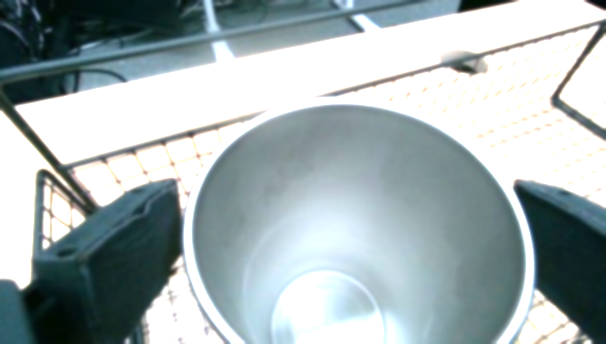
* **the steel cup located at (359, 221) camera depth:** 14 cm
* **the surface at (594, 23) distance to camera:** 23 cm
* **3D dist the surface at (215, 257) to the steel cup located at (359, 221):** 7 cm
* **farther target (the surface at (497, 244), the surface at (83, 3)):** The surface at (83, 3)
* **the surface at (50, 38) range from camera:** 132 cm
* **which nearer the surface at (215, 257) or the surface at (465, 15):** The surface at (215, 257)
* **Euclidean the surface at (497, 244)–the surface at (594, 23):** 26 cm
